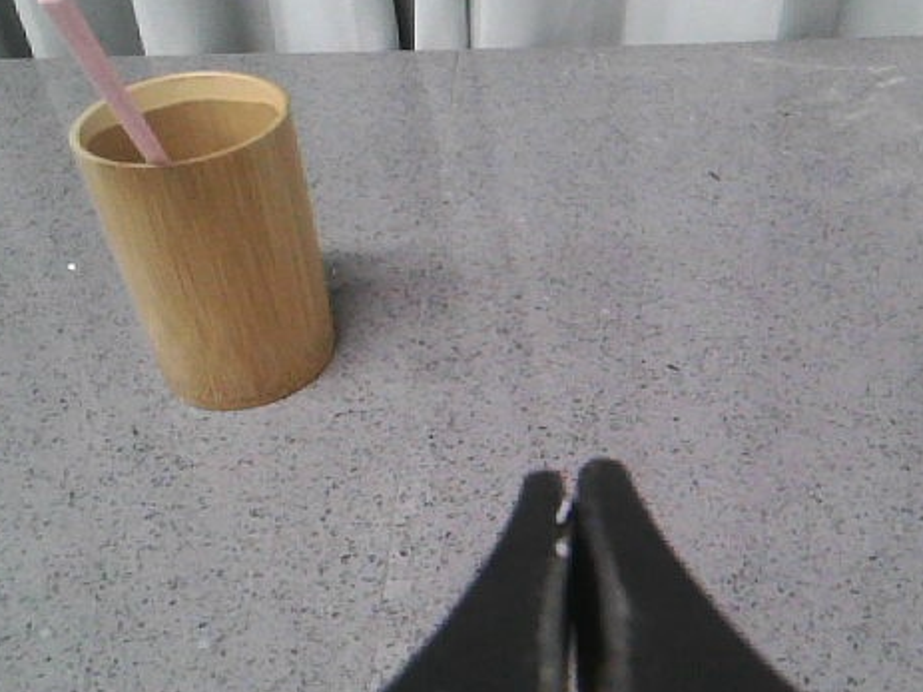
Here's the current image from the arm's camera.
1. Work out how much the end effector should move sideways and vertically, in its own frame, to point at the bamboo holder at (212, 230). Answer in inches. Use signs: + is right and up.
[-5.7, -1.9]
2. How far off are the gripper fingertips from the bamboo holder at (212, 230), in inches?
12.0
